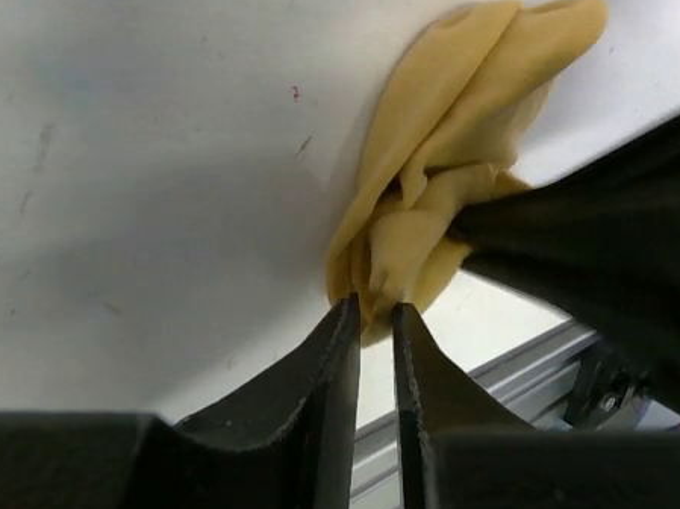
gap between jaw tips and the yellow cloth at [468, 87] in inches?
about 2.4 in

